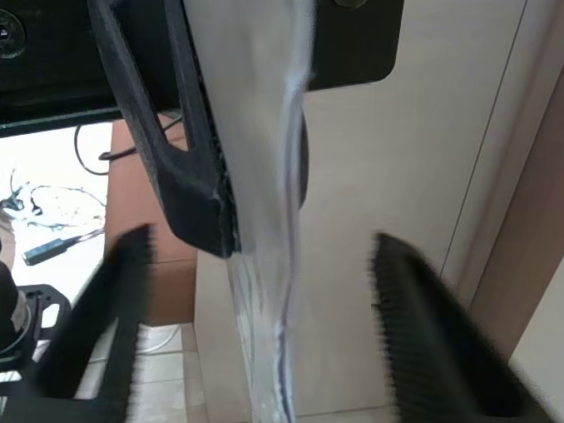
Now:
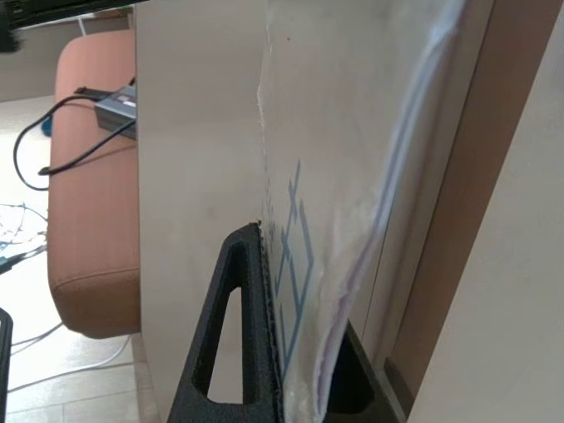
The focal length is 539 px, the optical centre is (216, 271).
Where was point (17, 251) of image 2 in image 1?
[72, 234]
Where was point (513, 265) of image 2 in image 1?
out of view
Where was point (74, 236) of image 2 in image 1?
[132, 222]
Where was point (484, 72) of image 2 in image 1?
out of view
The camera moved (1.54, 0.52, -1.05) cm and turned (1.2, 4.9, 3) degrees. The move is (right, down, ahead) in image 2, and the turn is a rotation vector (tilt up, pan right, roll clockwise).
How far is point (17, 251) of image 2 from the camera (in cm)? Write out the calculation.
In image 1: (72, 234)
Lens distortion: small
Corrected for the turn = (72, 234) rotated by (-1.2, -4.9, -3) degrees = (20, 253)
Disparity in x = 20 − 17 = 3 px, too small to triangulate
Depth ≈ 139.3 cm
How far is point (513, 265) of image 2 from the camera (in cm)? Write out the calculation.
In image 1: out of view, so can't triangulate
Depth ≈ 34.5 cm
